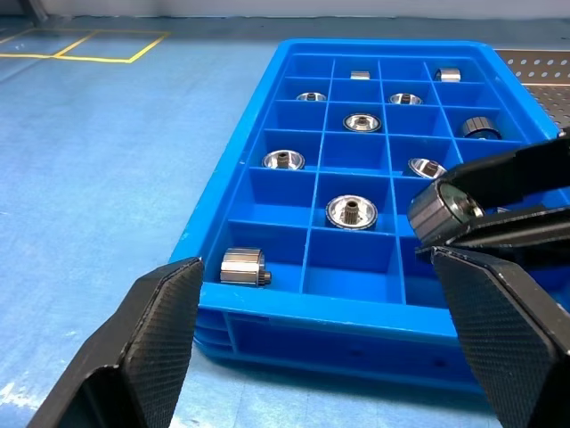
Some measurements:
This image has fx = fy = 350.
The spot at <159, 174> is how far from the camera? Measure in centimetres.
roughly 33.9 cm
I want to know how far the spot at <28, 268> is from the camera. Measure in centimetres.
roughly 26.3 cm
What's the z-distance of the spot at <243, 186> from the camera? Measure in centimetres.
roughly 24.2 cm
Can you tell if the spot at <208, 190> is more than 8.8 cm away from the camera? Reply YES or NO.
YES
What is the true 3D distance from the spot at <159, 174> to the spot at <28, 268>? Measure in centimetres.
roughly 13.3 cm
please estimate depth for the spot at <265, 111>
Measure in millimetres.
roughly 301 mm
